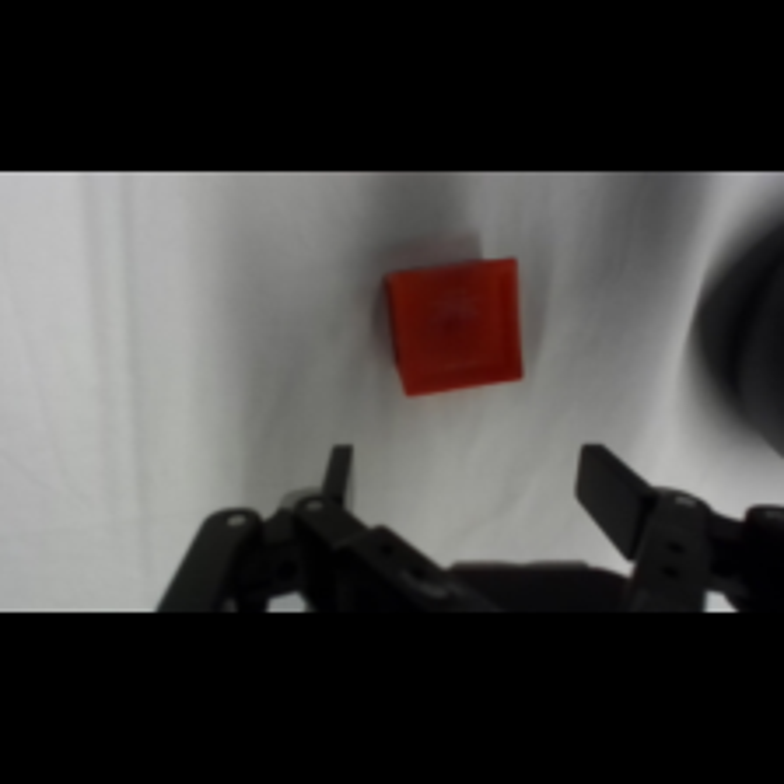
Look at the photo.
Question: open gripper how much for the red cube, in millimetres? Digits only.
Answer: 57

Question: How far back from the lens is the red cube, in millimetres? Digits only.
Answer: 185

